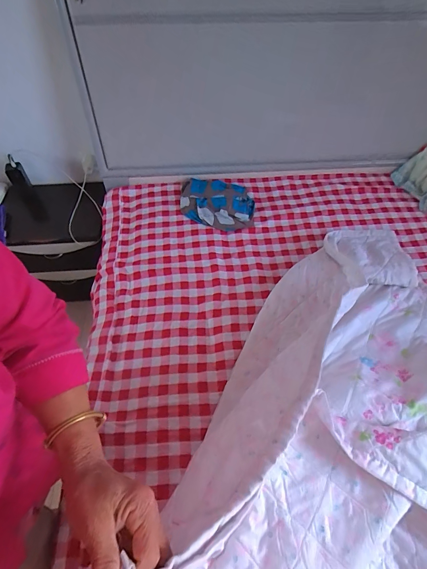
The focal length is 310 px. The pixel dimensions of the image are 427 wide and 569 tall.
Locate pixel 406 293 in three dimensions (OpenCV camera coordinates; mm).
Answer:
(541, 26, 878)

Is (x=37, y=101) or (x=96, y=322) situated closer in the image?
(x=96, y=322)

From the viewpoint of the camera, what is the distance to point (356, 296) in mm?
758

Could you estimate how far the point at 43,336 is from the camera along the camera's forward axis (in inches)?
13.79

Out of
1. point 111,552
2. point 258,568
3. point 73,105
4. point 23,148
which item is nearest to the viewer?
point 111,552

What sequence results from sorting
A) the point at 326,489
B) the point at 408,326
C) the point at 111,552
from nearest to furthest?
the point at 111,552 < the point at 326,489 < the point at 408,326

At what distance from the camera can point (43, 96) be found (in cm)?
102.6

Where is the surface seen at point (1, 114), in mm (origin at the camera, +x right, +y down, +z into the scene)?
(-720, -577, 1065)

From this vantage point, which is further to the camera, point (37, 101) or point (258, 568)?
point (37, 101)

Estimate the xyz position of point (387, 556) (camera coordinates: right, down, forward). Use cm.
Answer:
(31.6, 49.5, 57.2)

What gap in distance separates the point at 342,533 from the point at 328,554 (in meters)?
0.04

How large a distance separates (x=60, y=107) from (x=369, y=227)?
3.613 ft

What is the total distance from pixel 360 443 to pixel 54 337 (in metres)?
0.56

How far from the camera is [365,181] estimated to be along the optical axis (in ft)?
3.86

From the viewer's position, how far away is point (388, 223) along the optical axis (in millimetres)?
1064

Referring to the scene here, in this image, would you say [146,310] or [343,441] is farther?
[146,310]

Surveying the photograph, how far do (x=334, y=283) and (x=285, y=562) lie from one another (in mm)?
612

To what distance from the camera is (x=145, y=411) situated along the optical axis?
730 millimetres

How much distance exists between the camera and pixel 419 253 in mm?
1002

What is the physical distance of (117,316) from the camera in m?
0.91

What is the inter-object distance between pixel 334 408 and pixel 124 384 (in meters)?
0.49

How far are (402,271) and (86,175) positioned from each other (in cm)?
114.8

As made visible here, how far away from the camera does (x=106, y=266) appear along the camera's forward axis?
3.282 feet
